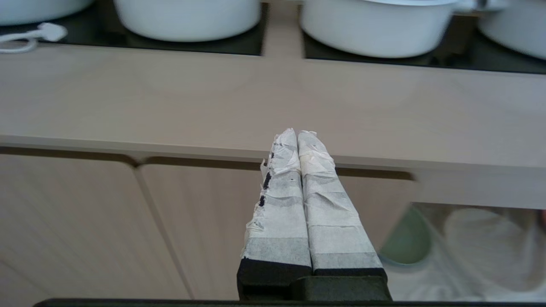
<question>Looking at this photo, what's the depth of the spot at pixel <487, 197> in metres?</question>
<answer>0.418 metres</answer>
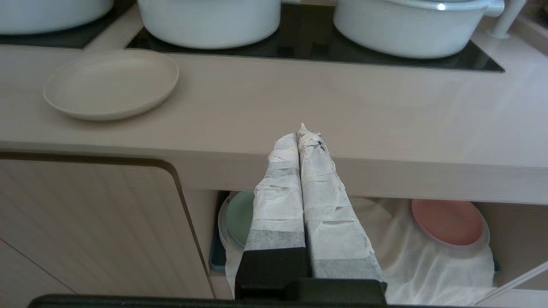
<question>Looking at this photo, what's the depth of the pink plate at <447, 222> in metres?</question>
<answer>0.781 metres</answer>
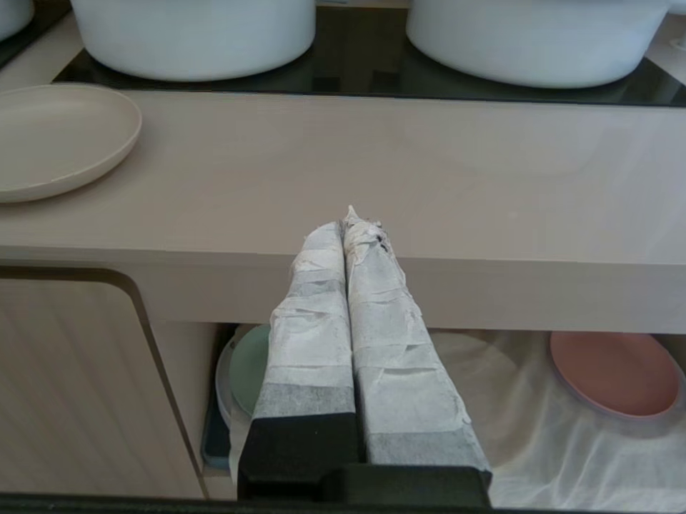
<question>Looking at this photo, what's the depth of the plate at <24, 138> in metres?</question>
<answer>0.431 metres</answer>
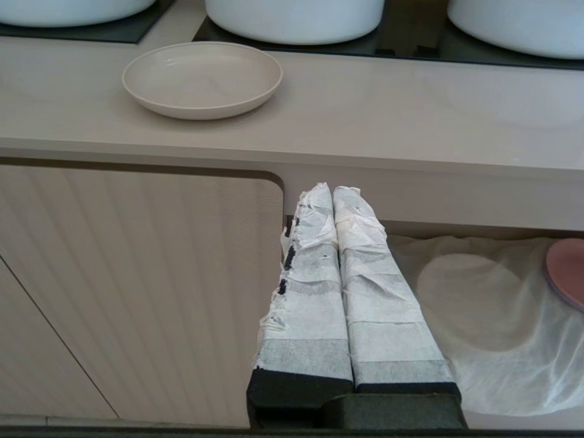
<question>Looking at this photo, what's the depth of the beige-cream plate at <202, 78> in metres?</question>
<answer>0.542 metres</answer>
